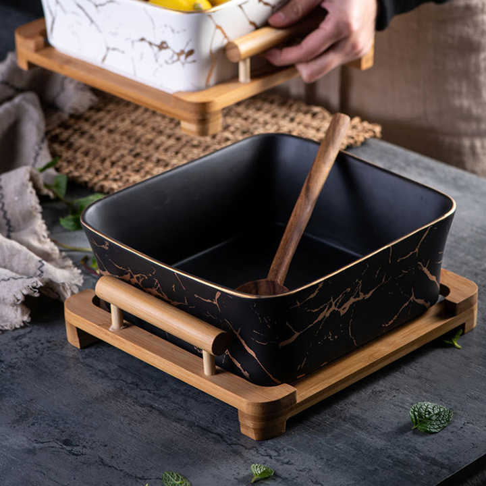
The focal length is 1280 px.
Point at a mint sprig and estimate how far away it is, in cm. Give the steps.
Position in the image: (71, 204)
Edge pixels: (48, 162), (80, 229)
Span in the image = √((80 - 48)² + (229 - 162)²) = 74 px
True span ≈ 7.1 cm
Depth = focal length × true span / span in the image = 1280 × 7.1 / 74 = 122.8 cm
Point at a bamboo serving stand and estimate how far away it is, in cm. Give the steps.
Position in the image: (213, 340)
Edge pixels: (68, 340), (470, 330)
Span in the image = √((470 - 68)² + (340 - 330)²) = 402 px
True span ≈ 29.7 cm
Depth = focal length × true span / span in the image = 1280 × 29.7 / 402 = 94.6 cm
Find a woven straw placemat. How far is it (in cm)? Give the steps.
Position in the image: (163, 144)
Edge pixels: (52, 152), (379, 125)
Span in the image = √((379 - 52)² + (152 - 125)²) = 328 px
True span ≈ 34.9 cm
Depth = focal length × true span / span in the image = 1280 × 34.9 / 328 = 136.2 cm
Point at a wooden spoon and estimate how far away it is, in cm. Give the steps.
Position in the image: (301, 211)
Edge pixels: (263, 293), (345, 115)
Span in the image = √((345 - 263)² + (293 - 115)²) = 196 px
True span ≈ 15.8 cm
Depth = focal length × true span / span in the image = 1280 × 15.8 / 196 = 103.2 cm
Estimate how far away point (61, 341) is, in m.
1.04
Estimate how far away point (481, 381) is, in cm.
97.0
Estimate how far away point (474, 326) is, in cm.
102.8
